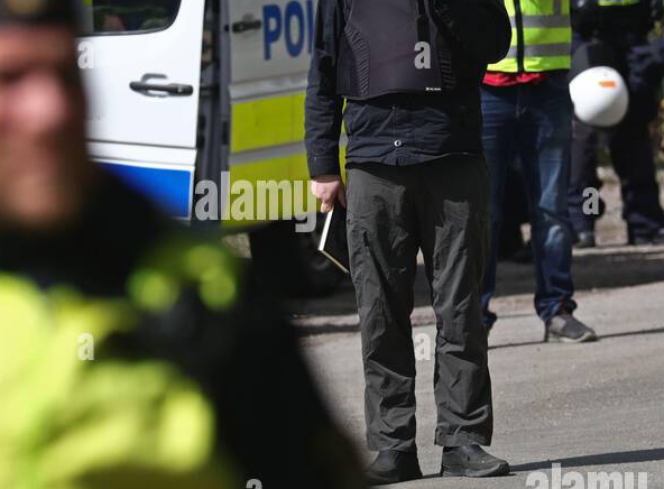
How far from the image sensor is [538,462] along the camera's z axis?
26.3 ft

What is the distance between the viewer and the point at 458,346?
24.9ft

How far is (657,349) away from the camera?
10.4 metres

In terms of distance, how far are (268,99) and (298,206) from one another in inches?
25.9

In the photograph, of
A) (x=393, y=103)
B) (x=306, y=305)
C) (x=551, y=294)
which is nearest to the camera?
(x=393, y=103)

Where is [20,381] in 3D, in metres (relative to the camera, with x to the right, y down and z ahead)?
(-0.27, 0.12, 2.10)

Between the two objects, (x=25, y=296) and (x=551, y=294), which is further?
(x=551, y=294)

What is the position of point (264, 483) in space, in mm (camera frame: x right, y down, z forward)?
(-65, 228, 2322)

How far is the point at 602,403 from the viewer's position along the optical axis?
917 centimetres

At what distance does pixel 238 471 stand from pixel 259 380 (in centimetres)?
10

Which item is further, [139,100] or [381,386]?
[139,100]

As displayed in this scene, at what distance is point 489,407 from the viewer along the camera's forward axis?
304 inches

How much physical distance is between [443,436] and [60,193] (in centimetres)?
569

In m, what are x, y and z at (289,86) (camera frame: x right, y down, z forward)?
(-0.20, -0.75, 11.60)

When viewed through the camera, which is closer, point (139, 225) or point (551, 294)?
point (139, 225)

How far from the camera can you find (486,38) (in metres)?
7.57

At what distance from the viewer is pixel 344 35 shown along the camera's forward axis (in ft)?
25.2

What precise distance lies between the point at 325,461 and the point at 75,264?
36 cm

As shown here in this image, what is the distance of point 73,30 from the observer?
2.21 m

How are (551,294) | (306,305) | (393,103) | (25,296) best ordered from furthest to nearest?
(306,305) > (551,294) > (393,103) > (25,296)

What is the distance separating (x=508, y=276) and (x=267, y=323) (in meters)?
10.8

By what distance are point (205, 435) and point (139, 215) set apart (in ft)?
0.69

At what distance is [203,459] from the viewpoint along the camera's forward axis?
7.21 ft
